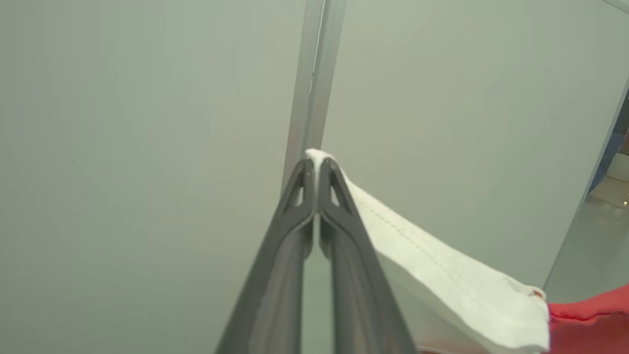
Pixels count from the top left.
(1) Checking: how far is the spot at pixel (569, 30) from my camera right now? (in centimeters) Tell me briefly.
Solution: The z-distance from the camera to the spot at pixel (569, 30) is 71.9 cm.
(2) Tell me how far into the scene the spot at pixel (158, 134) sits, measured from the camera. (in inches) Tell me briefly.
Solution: The estimated depth of the spot at pixel (158, 134) from the camera is 19.7 in.
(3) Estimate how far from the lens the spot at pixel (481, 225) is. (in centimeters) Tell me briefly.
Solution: The estimated depth of the spot at pixel (481, 225) from the camera is 86.4 cm.
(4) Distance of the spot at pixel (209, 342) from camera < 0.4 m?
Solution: No
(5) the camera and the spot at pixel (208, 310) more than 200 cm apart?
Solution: No
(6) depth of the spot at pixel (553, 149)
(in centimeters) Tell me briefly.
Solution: The z-distance from the camera to the spot at pixel (553, 149) is 85.0 cm.
